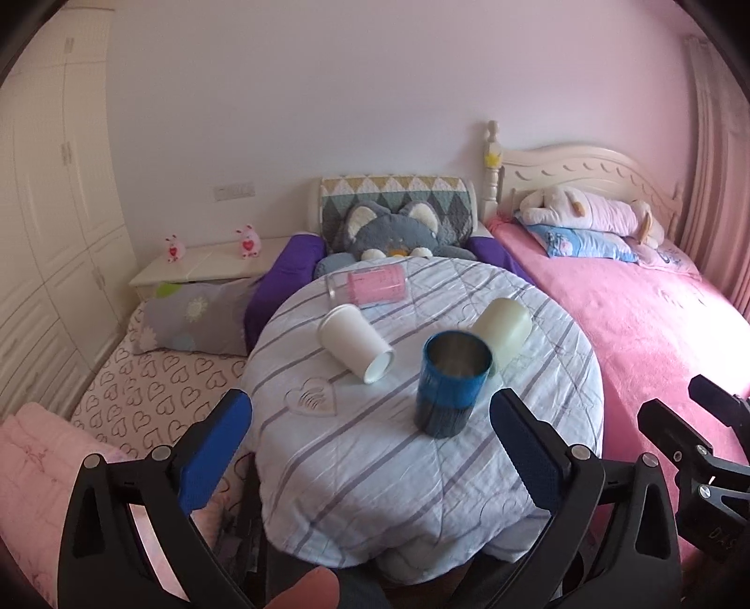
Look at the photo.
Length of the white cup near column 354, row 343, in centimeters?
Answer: 11.0
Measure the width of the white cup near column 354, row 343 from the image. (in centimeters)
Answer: 6.4
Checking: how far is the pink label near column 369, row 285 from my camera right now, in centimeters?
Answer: 47.8
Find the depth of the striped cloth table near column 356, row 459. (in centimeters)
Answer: 27.9
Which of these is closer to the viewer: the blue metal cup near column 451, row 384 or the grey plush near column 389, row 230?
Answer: blue metal cup
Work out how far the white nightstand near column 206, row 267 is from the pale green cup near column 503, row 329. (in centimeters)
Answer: 138.3
